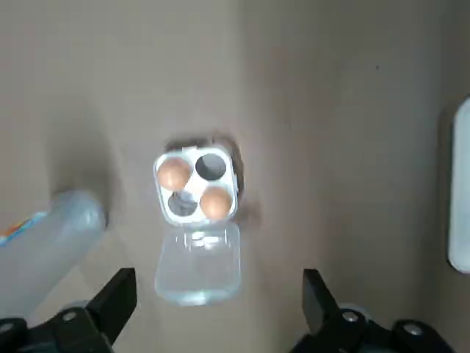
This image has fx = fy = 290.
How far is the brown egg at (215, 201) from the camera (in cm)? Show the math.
True size: about 4.4 cm
Edges: (215, 187), (215, 220)
Apparent size = 220 - 187 = 33 px
Distance = focal length * true size / apparent size = 290 * 4.4 / 33 = 38.7 cm
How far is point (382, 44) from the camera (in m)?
0.35
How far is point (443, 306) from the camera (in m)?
0.46
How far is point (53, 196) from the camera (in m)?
0.43
